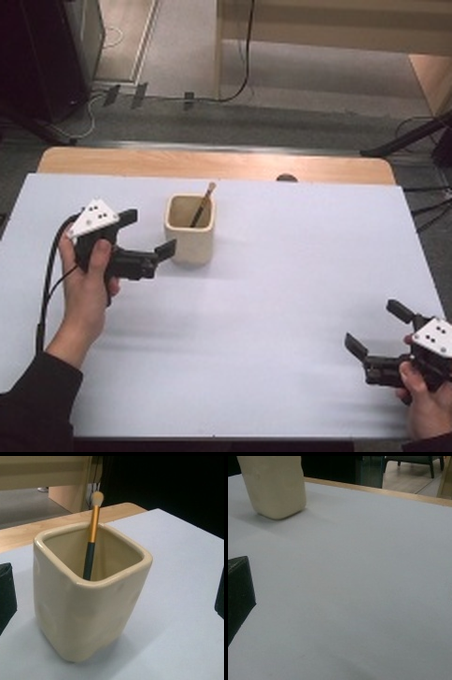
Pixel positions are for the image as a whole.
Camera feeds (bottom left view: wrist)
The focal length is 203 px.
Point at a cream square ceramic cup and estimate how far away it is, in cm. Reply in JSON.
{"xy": [91, 591], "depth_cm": 13.5}
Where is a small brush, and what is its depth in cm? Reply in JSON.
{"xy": [92, 534], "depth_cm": 19.8}
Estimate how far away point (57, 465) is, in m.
1.558
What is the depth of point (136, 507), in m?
0.616
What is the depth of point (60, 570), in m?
0.140
